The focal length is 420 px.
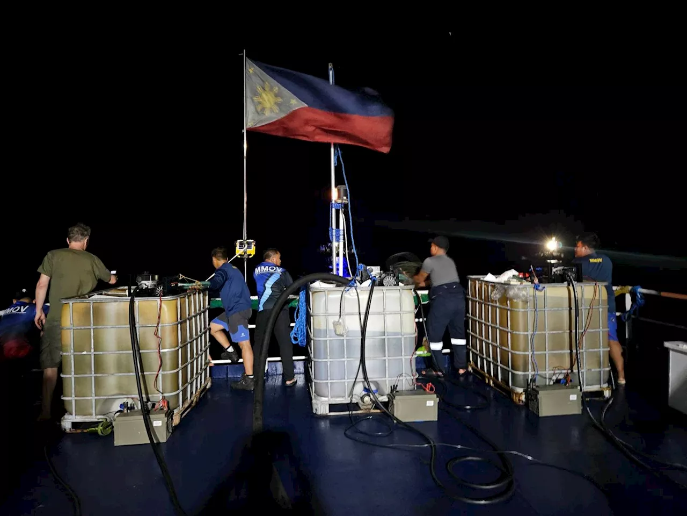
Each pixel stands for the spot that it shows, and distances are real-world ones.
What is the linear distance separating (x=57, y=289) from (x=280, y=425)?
271cm

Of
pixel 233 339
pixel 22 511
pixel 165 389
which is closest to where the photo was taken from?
pixel 22 511

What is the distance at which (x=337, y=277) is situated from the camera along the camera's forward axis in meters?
3.85

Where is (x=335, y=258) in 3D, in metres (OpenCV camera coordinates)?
(-0.10, 0.01, 5.16)

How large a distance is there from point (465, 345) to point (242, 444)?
3179 mm

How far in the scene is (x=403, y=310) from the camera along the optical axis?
4441 mm

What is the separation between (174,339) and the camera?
4.10 m

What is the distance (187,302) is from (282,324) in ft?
4.09

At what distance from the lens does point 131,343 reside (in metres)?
3.85

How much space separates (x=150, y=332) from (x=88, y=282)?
110 cm

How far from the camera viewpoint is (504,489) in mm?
2941

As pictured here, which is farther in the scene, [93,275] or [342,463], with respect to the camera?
[93,275]

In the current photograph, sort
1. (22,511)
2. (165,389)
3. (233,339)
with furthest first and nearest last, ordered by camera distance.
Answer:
(233,339) → (165,389) → (22,511)

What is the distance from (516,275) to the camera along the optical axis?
5055 mm

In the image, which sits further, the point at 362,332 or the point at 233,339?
the point at 233,339

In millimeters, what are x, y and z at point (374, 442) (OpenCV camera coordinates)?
(273, 1633, 3713)

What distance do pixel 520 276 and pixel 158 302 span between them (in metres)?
3.99

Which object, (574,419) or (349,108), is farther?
(349,108)

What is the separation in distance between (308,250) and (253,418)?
62.2m

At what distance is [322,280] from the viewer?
13.7 feet

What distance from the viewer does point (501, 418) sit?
4238 millimetres

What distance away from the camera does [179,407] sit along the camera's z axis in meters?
4.22

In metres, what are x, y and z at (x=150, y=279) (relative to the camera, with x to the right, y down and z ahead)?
(-1.94, 0.22, 4.21)
